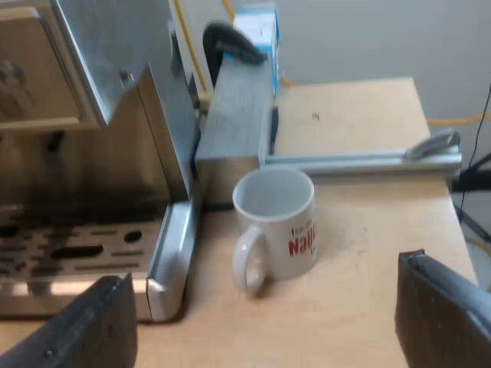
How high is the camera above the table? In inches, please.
15.5 inches
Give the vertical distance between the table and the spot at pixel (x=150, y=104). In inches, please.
6.8 inches
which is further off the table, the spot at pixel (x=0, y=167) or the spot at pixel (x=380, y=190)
the spot at pixel (x=0, y=167)
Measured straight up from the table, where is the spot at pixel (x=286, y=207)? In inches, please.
1.8 inches
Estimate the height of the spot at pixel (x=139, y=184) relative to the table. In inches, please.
3.1 inches
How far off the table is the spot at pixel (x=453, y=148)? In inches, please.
1.1 inches
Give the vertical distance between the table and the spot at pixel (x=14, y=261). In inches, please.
2.2 inches
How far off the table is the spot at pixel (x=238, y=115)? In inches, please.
3.0 inches
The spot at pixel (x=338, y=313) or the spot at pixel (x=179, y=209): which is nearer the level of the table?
the spot at pixel (x=338, y=313)
